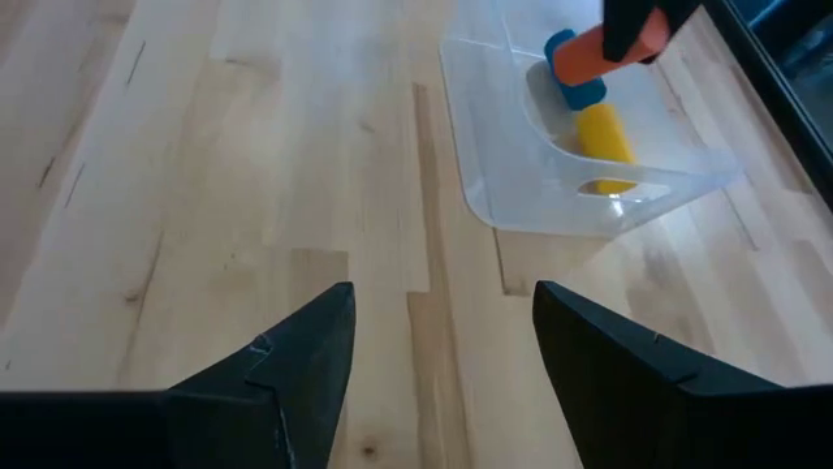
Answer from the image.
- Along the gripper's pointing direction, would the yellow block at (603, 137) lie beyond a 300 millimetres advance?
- No.
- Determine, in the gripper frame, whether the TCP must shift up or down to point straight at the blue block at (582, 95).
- Up.
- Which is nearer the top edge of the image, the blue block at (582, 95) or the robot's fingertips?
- The blue block at (582, 95).
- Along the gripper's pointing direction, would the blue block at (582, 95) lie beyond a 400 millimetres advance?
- No.
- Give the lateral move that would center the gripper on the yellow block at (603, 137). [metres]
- Right: 0.121 metres.
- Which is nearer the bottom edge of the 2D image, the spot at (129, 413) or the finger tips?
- The spot at (129, 413).
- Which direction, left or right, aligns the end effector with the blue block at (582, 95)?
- Right.
